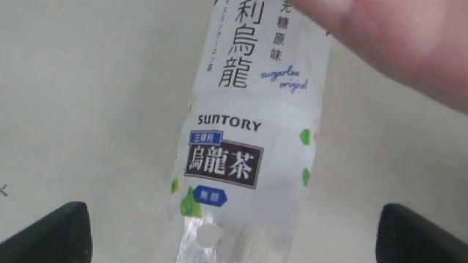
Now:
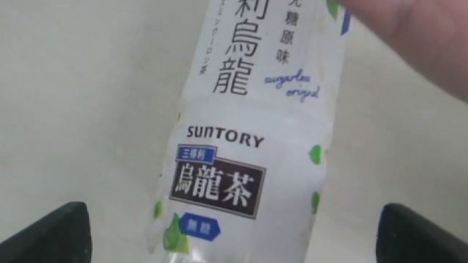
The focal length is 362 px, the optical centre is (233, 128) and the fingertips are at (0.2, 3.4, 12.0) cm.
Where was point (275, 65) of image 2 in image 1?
[270, 62]
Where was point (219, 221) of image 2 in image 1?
[226, 191]
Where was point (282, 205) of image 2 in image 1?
[278, 178]
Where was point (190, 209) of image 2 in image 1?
[202, 182]
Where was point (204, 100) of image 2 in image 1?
[212, 93]
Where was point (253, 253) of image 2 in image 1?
[254, 217]
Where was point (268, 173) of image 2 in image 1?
[265, 152]
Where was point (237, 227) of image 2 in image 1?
[240, 195]
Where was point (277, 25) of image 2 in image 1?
[271, 28]
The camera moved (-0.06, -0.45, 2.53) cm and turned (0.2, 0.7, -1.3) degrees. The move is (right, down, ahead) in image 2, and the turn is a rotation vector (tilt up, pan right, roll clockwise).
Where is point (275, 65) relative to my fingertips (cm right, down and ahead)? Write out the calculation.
In image 1: (270, 62)
Lens distortion: small
Without the rotation = (270, 62) rotated by (-0.2, -0.7, 1.3) degrees = (267, 64)
Disparity in x = 267 - 275 = -8 px, too small to triangulate
Depth by eye ≈ 12.6 cm
Right of the camera = (x - centre x) × depth / focal length = (275 - 233) × 12.6 / 362 = 1.5 cm
Down from the camera = (y - centre y) × depth / focal length = (65 - 128) × 12.6 / 362 = -2.2 cm
From the fingertips = (right, down, depth) - fingertips = (1.5, -2.2, 12.6) - (0.2, 3.4, 12.0) = (1.3, -5.6, 0.6) cm
Would closing now pinch that exact spot? no
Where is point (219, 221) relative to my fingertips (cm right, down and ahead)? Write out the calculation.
In image 1: (226, 191)
Lens distortion: small
Without the rotation = (226, 191) rotated by (-0.2, -0.7, 1.3) degrees = (220, 192)
Disparity in y = 192 - 221 = -29 px
Pixels from centre = 192 - 128 = 64 px
Depth = (focal length × move down - pixels from centre × move ahead) / disparity = (362 × (-0.45) - 64 × 2.53) / (-29) = (-162.9 - 161.92) / (-29) = -324.82 / (-29) = 11.2 cm
Right of the camera = (x - centre x) × depth / focal length = (219 - 233) × 11.2 / 362 = -0.4 cm
Down from the camera = (y - centre y) × depth / focal length = (221 - 128) × 11.2 / 362 = 2.9 cm
From the fingertips = (right, down, depth) - fingertips = (-0.4, 2.9, 11.2) - (0.2, 3.4, 12.0) = (-0.6, -0.5, -0.8) cm
Would closing now pinch that exact spot? yes
